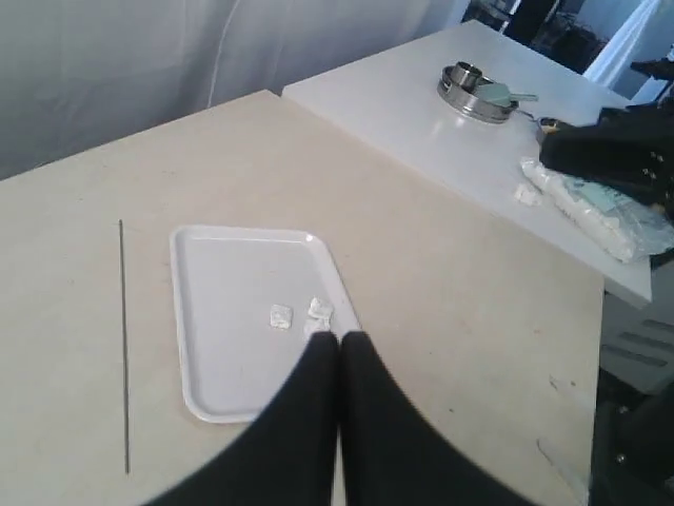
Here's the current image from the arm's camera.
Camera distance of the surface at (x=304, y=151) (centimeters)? approx. 88.8 centimeters
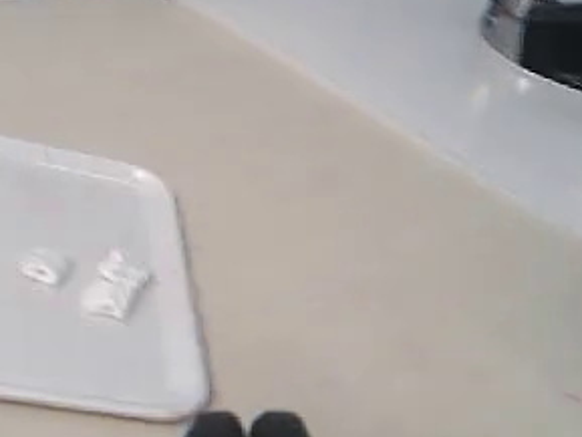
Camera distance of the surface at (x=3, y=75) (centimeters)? approx. 78.4 centimeters
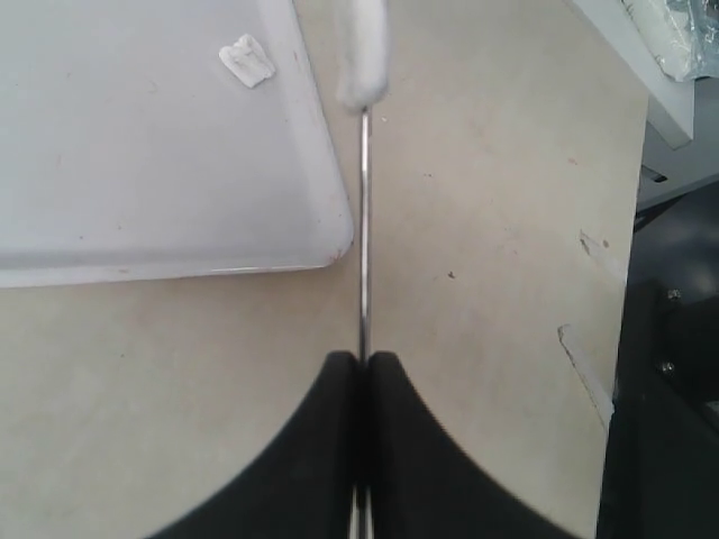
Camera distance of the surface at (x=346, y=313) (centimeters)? approx. 28.6 centimeters
